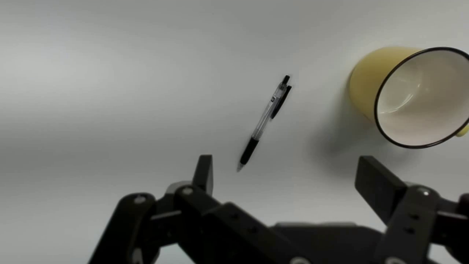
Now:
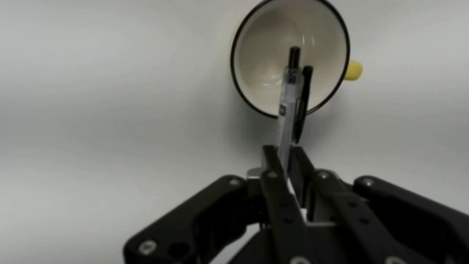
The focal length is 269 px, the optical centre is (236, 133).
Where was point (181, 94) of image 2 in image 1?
[293, 89]
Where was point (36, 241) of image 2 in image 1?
[102, 162]
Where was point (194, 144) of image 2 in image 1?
[280, 135]
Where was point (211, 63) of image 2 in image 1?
[331, 74]
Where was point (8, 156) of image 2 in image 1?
[125, 81]
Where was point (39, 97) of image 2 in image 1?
[181, 43]
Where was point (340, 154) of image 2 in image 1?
hidden
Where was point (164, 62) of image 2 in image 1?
[295, 57]
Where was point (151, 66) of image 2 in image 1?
[284, 56]
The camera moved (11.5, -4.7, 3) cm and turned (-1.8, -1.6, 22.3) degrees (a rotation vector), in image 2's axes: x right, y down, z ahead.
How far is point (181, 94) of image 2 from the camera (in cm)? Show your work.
In image 1: (293, 89)
Lens distortion: small
With the camera's turn undone = (293, 89) rotated by (1.8, 1.6, -22.3) degrees = (278, 60)
Disparity in x = 278 - 181 = 97 px
Pixels from centre = 278 - 236 = 42 px
Depth = (focal length * move right - pixels from centre * move ahead) / disparity = (269 * 11.5 - 42 * 3) / 97 = (3093.5 - 126) / 97 = 2967.5 / 97 = 30.6 cm
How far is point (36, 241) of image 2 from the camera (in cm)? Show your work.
In image 1: (102, 162)
Lens distortion: small
With the camera's turn undone = (102, 162) rotated by (1.8, 1.6, -22.3) degrees = (131, 200)
Disparity in x = 131 - 36 = 95 px
Pixels from centre = 131 - 236 = -105 px
Depth = (focal length * move right - pixels from centre * move ahead) / disparity = (269 * 11.5 - (-105) * 3) / 95 = (3093.5 - (-315)) / 95 = 3408.5 / 95 = 35.9 cm
